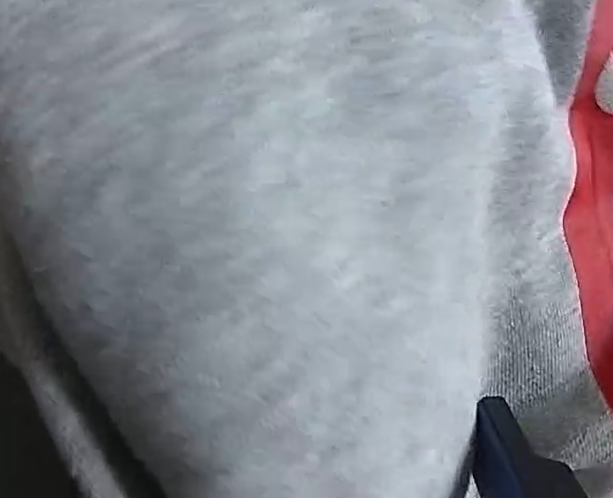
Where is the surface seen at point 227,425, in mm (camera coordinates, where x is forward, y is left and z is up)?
(78, 12, -25)

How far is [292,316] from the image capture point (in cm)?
8.3

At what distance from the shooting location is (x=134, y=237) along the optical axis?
7.7 cm

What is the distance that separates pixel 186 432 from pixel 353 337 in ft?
0.097

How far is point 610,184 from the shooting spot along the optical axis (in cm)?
13.7

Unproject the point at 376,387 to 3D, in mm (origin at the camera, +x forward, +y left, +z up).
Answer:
(88, -11, -22)

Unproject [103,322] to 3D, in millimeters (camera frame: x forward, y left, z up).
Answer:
(77, 29, -10)

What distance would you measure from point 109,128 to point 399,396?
0.062 metres

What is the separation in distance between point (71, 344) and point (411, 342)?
0.055 m

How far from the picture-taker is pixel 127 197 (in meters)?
0.077

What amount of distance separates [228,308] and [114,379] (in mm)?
20

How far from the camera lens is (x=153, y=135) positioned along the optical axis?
79 mm

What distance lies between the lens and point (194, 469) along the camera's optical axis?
7.8cm

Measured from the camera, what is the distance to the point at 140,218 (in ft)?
0.253

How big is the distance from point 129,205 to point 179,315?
17 mm

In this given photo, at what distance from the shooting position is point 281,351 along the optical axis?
8.1cm

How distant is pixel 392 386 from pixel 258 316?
26 mm

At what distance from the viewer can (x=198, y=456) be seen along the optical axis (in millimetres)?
77
